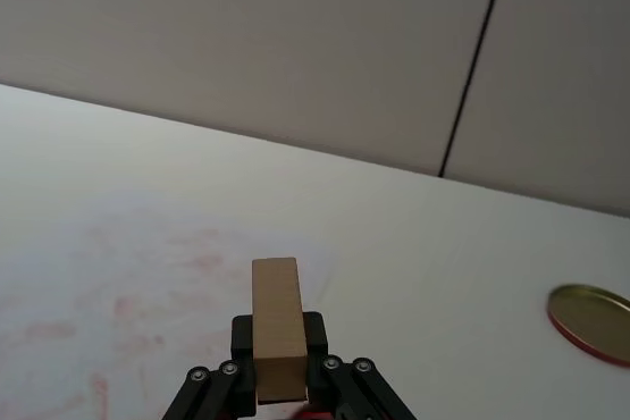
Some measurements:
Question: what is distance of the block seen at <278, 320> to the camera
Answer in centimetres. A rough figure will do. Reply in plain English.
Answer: The block seen at <278, 320> sits 16 centimetres from the camera.

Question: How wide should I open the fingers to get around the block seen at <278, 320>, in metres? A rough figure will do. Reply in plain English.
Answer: The span of the block seen at <278, 320> from edge to edge is 0.02 metres.

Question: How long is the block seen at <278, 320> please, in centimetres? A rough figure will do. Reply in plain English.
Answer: The longest visible dimension of the block seen at <278, 320> is 5 centimetres.

